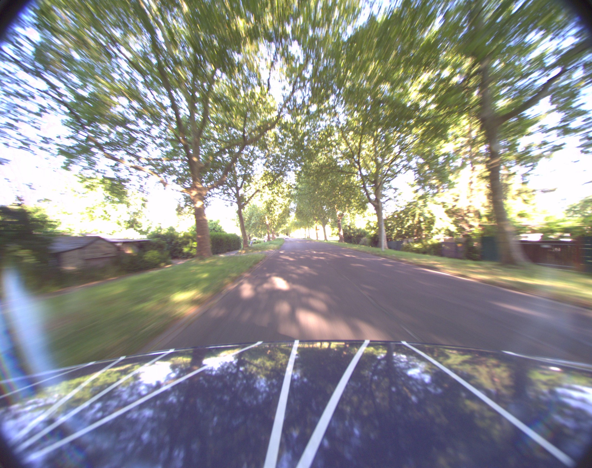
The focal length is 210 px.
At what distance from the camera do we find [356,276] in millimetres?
8130

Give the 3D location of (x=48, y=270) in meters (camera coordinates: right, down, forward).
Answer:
(-11.22, 1.54, 9.37)

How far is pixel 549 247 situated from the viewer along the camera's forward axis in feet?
39.0

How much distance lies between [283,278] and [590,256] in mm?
15069

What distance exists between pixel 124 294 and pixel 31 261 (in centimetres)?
675

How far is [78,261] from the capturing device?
10723mm

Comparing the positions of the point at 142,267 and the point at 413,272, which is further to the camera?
the point at 142,267

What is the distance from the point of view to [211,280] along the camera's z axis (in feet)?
23.9

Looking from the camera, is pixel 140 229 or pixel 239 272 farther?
pixel 140 229

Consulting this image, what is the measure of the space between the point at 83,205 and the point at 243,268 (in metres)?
47.4

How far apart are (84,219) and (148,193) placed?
132 feet

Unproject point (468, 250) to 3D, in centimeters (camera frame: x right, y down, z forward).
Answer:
(1394, 117, 1695)

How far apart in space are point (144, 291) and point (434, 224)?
25338 mm

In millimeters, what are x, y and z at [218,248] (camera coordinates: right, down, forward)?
(-10346, 1538, 27426)

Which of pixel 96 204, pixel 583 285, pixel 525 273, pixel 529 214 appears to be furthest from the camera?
pixel 96 204

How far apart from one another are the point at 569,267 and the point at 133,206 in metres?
64.6

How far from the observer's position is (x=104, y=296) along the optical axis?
5.46 meters

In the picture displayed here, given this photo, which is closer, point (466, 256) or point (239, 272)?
point (239, 272)

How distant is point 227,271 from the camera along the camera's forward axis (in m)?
8.94

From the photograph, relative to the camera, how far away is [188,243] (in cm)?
2134

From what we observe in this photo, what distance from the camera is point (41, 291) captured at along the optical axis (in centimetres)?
902

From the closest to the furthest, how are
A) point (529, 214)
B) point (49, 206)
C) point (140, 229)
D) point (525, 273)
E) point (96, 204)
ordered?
point (525, 273)
point (49, 206)
point (529, 214)
point (96, 204)
point (140, 229)

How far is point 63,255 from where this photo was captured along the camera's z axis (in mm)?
10017
